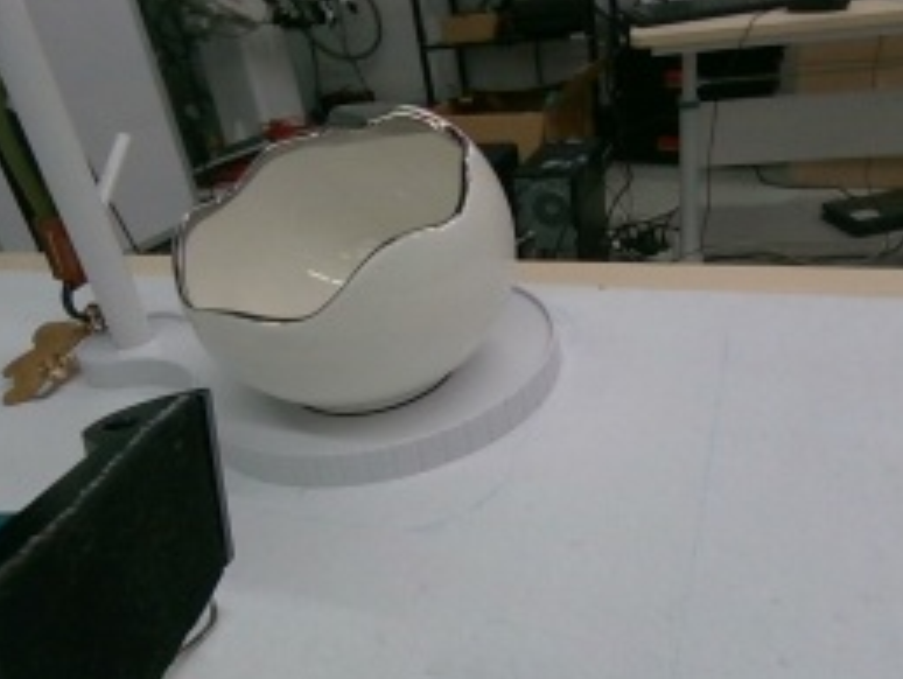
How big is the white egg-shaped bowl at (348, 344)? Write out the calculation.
Actual size ≈ 12.3 cm
Edges: (192, 314), (512, 224)
Size in pixels = √((512 − 192)² + (314 − 224)²) = 332 px
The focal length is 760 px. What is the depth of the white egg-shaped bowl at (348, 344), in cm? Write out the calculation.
Depth = focal length × actual size ÷ size in pixels = 760 × 12.3 ÷ 332 = 28.2 cm
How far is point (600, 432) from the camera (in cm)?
30.1
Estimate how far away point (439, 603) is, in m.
0.233
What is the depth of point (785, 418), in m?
0.293
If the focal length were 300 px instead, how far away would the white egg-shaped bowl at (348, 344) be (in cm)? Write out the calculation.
Depth = focal length × actual size ÷ size in pixels = 300 × 12.3 ÷ 332 = 11.1 cm
